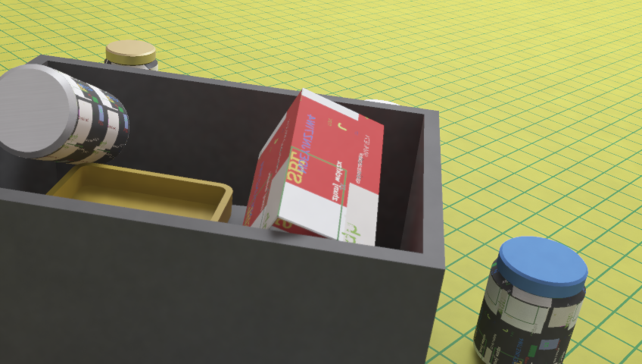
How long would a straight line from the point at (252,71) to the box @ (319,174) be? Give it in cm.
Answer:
About 75.6 cm.
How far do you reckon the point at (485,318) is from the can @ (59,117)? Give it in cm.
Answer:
About 37.0 cm.
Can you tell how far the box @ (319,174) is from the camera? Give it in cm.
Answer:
About 47.9 cm.
